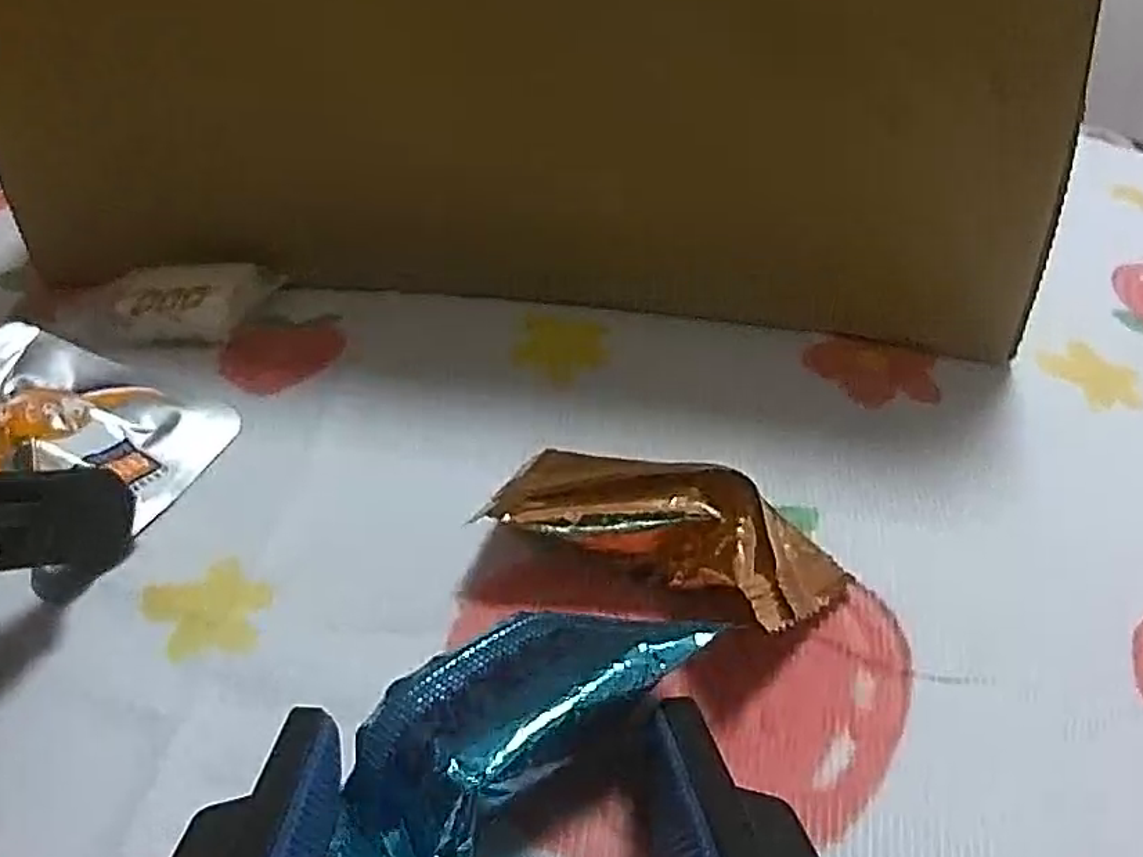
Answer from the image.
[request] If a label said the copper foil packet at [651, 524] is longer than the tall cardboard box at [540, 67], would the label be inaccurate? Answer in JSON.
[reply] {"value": "yes"}
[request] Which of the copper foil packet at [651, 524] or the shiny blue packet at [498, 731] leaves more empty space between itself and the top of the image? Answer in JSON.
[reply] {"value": "the shiny blue packet"}
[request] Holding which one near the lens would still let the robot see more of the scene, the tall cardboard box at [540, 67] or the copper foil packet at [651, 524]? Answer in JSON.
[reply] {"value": "the copper foil packet"}
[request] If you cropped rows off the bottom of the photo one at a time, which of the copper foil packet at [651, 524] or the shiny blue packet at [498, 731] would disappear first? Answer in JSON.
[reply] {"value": "the shiny blue packet"}
